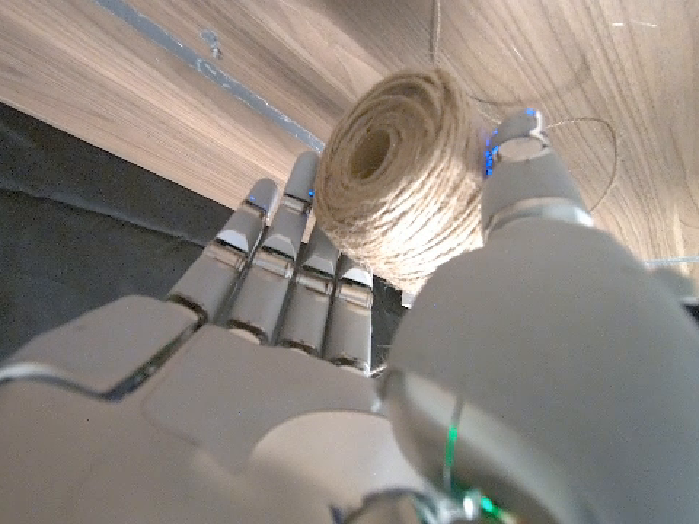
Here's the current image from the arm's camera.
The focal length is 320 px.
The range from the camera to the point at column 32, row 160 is 37cm.
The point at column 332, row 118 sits 32cm from the camera.
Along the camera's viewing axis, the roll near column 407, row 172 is 10cm out.
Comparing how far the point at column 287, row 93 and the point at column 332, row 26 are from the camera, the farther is the point at column 287, row 93.
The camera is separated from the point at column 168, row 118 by 35cm.
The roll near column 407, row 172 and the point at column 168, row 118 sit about 36cm from each other.
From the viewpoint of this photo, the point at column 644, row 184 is 36cm away.
